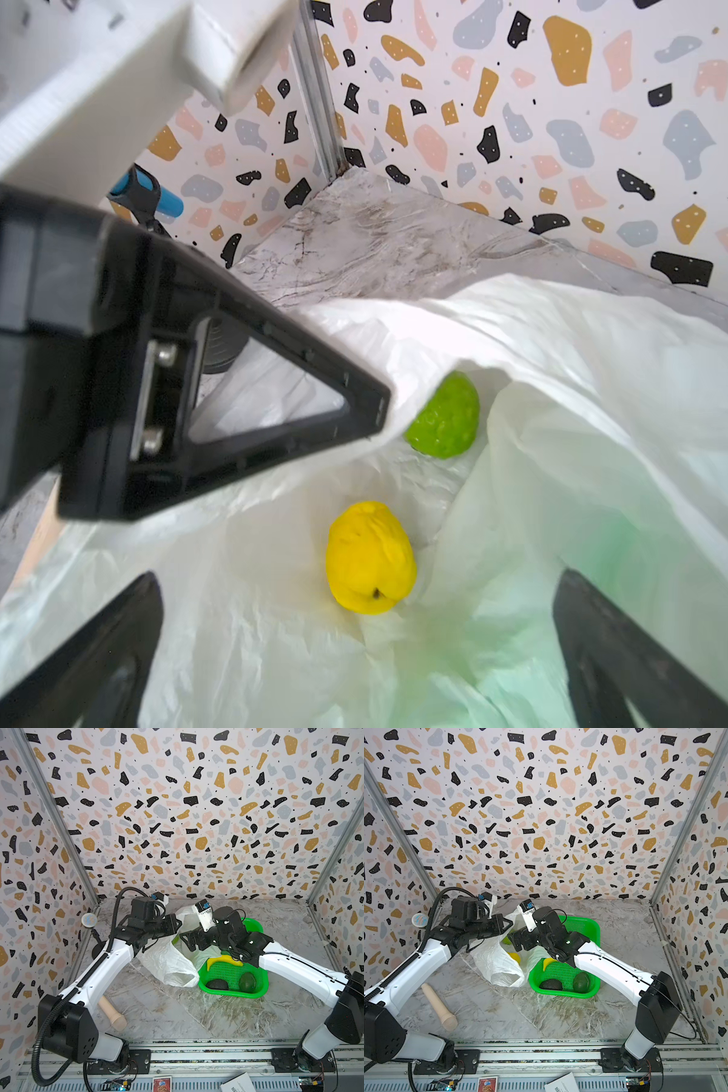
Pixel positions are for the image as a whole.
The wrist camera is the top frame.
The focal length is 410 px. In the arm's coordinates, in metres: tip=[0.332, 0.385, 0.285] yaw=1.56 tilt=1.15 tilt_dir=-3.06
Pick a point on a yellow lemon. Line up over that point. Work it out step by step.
Yellow lemon: at (370, 559)
Where the gripper would land: (428, 673)
Gap right in the picture ≈ -0.031 m
Gap up in the picture ≈ 0.061 m
Picture right, in the arm's axes = (cos(yaw), sin(yaw)) = (cos(1.56), sin(1.56)) = (0.011, 1.000)
Picture up, in the arm's axes = (-sin(yaw), cos(yaw)) = (-1.000, 0.011)
Move = gap right × picture right + gap up × picture up = -0.031 × (0.011, 1.000) + 0.061 × (-1.000, 0.011) = (-0.061, -0.030) m
New position = tip + move = (0.332, 0.385) + (-0.061, -0.030) = (0.271, 0.355) m
Distance to move = √((-0.061)² + (-0.030)²) = 0.068 m
Already lined up (within 0.02 m)? 0.068 ≥ 0.02, so no
